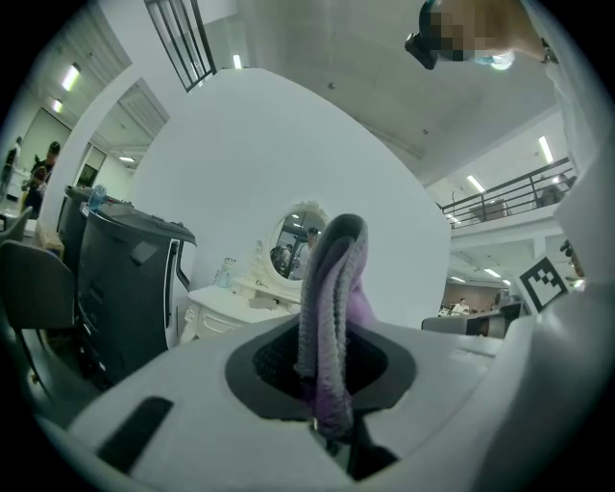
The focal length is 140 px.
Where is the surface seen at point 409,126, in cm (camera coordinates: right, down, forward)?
(287.6, -345.2, 304.8)

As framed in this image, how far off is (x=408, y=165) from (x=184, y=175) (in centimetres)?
574.7

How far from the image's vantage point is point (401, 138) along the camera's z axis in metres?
3.56

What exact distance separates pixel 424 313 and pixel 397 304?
43.6cm

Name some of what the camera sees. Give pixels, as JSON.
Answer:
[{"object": "mirror", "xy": [287, 246]}, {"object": "cloth", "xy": [331, 307]}]

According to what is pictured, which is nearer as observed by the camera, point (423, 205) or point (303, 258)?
point (303, 258)

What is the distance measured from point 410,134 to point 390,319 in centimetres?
508.2

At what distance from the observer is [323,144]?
1255mm

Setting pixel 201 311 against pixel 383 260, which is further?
pixel 383 260

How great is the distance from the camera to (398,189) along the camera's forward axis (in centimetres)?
132.8

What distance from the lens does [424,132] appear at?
2.94 meters

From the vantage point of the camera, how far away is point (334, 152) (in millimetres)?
1264

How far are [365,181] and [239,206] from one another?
3.776 feet

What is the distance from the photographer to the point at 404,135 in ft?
11.14

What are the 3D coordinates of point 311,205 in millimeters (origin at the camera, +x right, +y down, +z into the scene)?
(4, -314, 1138)

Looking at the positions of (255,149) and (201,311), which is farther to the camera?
(255,149)

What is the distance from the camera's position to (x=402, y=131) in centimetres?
332.1

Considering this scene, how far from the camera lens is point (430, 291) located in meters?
1.27
